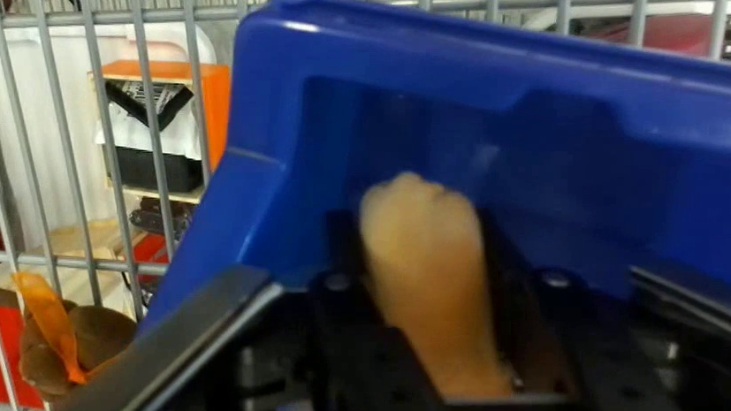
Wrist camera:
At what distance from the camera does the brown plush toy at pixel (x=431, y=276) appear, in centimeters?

14.3 cm

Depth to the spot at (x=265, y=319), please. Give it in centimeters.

11.7 cm

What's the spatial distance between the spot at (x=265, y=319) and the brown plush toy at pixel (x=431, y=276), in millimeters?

42 mm

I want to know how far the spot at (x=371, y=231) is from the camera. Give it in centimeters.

14.9 cm

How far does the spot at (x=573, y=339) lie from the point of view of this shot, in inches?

4.1 in

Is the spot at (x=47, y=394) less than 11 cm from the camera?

No

